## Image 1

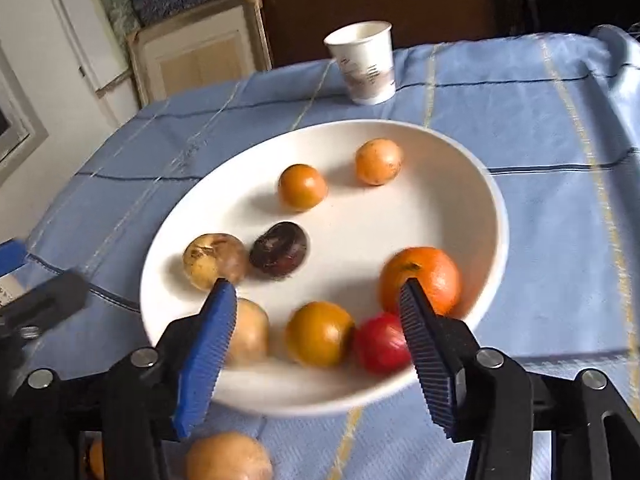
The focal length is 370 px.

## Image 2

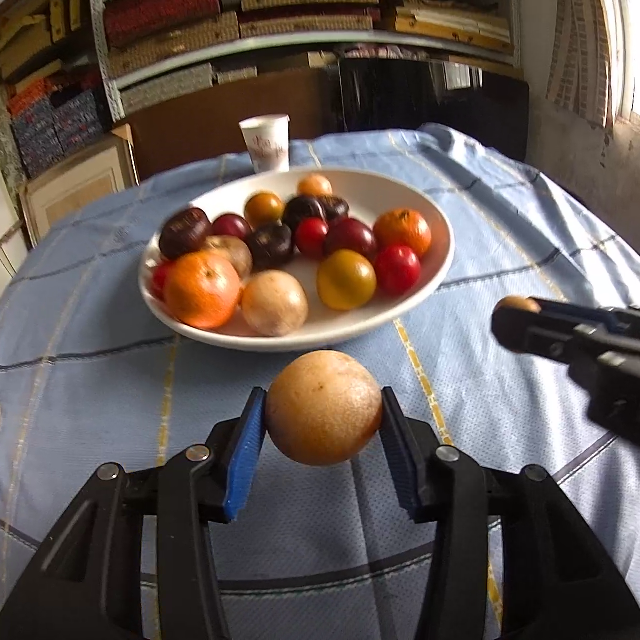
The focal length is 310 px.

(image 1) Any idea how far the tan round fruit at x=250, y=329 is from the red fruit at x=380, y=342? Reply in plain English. Measured point to point, the tan round fruit at x=250, y=329 and the red fruit at x=380, y=342 are 8 cm apart.
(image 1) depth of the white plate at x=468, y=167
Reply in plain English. The white plate at x=468, y=167 is at a depth of 25 cm.
